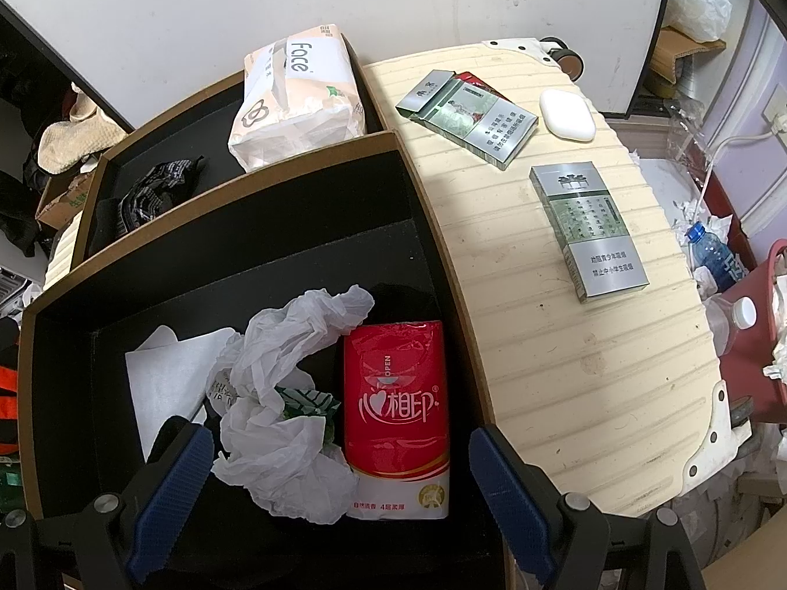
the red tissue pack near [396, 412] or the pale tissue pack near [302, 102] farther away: The pale tissue pack.
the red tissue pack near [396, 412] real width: 1.8 inches.
